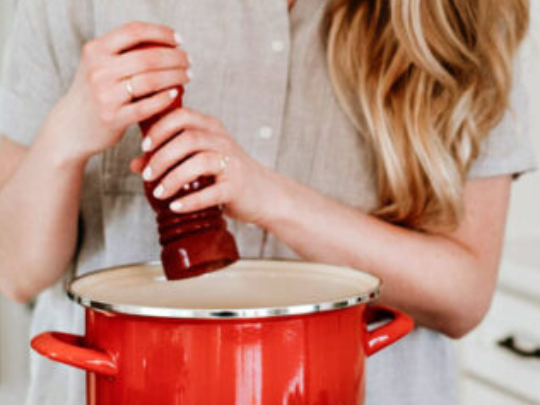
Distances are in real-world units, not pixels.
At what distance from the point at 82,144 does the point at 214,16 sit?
0.32 m

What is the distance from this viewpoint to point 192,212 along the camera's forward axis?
131 cm

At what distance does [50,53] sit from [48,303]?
25cm

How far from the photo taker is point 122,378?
1.21 meters

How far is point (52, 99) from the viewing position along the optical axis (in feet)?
5.70

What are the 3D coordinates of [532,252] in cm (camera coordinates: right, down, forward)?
(46, 9, 314)

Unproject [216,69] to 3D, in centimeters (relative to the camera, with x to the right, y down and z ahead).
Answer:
(-5, -13, 177)

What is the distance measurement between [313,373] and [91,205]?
2.07ft

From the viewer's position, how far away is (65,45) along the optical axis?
175cm

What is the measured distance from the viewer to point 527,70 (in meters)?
3.21

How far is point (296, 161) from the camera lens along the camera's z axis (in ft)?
5.84

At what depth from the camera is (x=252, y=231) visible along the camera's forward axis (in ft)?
5.78

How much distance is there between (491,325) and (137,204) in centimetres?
143

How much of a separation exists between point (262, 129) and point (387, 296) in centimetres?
22

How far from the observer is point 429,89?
1.70m

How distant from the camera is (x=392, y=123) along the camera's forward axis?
1.70 metres

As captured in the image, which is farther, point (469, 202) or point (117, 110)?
point (469, 202)

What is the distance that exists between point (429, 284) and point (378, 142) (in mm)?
144

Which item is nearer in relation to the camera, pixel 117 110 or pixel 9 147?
pixel 117 110

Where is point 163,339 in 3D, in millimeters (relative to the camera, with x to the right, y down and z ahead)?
(-69, 89, 1191)
